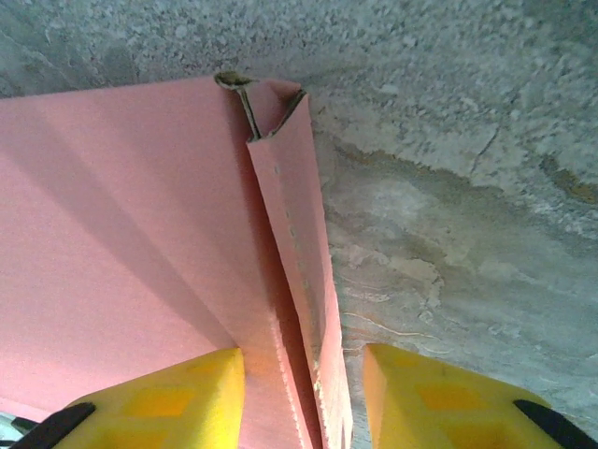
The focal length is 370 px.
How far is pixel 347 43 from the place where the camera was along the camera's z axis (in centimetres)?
7.1

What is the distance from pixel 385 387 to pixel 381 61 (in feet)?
0.209

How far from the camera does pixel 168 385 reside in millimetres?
72

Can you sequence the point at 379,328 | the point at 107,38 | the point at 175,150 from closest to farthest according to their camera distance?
the point at 175,150
the point at 107,38
the point at 379,328

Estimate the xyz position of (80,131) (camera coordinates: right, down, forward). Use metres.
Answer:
(-0.042, -0.018, 0.070)

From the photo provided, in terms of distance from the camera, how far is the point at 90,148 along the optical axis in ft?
0.234

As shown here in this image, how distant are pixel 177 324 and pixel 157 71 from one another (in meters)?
0.064

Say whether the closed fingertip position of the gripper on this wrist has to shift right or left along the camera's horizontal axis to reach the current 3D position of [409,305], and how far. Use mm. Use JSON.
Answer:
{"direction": "right", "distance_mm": 30}

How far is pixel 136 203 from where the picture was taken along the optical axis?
75 mm

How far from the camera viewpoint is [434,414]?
6.0 cm

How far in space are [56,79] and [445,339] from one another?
136 millimetres

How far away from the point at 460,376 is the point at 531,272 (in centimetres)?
3.2

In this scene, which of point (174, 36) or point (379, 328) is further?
point (379, 328)

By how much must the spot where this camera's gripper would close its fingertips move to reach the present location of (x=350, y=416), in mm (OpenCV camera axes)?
(20, 43, 55)

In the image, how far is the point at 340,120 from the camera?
80mm

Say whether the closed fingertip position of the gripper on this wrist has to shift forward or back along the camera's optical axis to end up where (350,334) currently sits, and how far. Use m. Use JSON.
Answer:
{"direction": "forward", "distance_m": 0.028}

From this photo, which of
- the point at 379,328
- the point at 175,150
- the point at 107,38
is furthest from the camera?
the point at 379,328

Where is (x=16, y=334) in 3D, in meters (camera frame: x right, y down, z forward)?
(-0.104, 0.040, 0.132)

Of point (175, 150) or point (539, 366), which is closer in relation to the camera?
point (175, 150)

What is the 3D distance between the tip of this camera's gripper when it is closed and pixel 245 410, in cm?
2.9

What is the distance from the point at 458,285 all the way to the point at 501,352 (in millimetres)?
26

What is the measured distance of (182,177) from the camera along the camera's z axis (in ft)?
0.222

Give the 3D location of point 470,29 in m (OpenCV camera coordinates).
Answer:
(0.029, -0.034, 0.062)

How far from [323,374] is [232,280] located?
0.122ft

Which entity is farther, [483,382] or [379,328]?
[379,328]

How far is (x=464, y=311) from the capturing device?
0.098 meters

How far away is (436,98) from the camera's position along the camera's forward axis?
71 mm
